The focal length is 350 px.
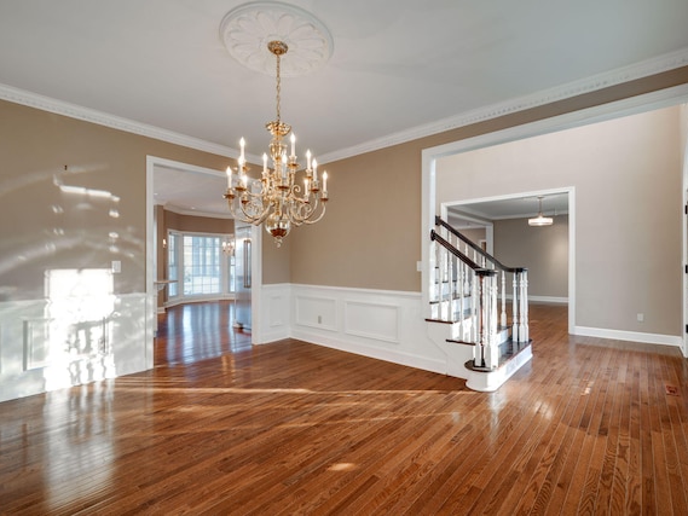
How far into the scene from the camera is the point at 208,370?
160 inches

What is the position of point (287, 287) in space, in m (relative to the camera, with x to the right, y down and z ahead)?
(-0.93, 0.48, 5.71)

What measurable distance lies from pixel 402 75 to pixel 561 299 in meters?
9.98

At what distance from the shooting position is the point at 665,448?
2.31 m

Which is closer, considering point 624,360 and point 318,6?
point 318,6

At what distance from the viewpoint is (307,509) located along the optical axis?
1.79m

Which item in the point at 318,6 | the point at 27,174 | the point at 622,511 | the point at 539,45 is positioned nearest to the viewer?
the point at 622,511

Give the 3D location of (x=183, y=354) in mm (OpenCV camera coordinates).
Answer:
(-2206, 1330, 4770)

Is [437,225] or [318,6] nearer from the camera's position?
[318,6]

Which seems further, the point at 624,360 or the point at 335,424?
the point at 624,360

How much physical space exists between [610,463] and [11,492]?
3534mm

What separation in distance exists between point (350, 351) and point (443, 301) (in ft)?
4.97

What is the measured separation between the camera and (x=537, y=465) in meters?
2.14

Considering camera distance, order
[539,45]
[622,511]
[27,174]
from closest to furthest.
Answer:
[622,511], [539,45], [27,174]

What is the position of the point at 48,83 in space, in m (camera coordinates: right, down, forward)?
(-2.67, -1.57, 3.15)

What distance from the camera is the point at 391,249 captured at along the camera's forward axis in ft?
14.8

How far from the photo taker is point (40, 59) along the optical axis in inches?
109

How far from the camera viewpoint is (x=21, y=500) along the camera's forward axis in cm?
188

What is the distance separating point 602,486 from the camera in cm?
195

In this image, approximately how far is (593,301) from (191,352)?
6.49m

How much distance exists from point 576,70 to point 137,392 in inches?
195

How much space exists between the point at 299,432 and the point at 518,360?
2.82 m

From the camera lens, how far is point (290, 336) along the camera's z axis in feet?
18.7
